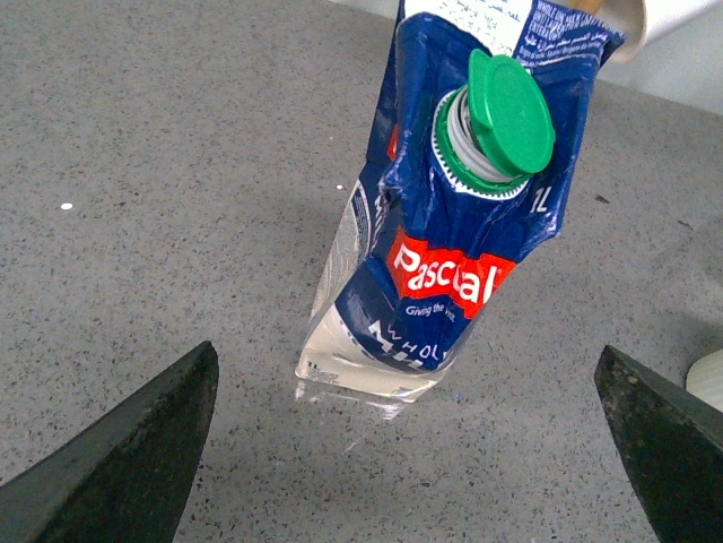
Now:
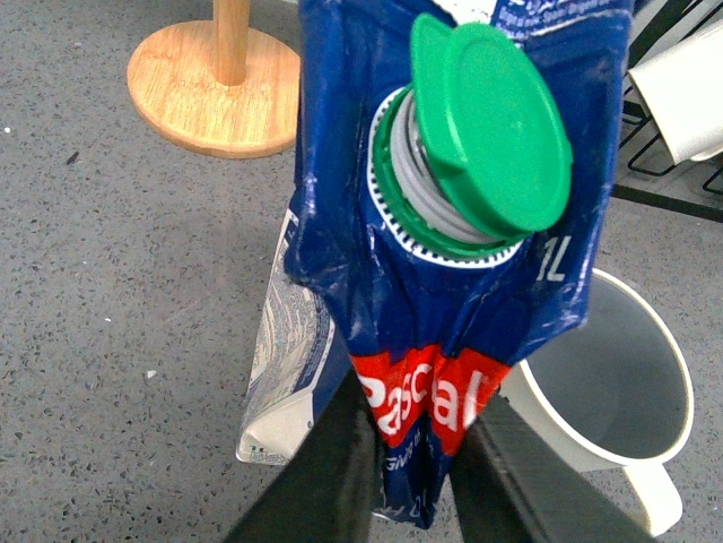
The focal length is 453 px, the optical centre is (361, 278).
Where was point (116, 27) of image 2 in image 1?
hidden
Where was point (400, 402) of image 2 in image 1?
moved
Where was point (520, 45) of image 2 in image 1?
moved
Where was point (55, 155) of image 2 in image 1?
hidden
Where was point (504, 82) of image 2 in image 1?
moved
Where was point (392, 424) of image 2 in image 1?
moved
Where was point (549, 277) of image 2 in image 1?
moved
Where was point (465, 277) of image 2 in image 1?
moved
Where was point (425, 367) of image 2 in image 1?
moved
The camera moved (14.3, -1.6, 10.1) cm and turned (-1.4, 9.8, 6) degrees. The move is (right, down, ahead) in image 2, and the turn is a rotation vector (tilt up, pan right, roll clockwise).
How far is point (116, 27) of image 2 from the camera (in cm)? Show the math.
In image 1: hidden, so can't triangulate
Depth by eye ≈ 33.1 cm
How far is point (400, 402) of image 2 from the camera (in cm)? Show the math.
In image 1: it moved, so can't triangulate
Depth by eye ≈ 7.5 cm
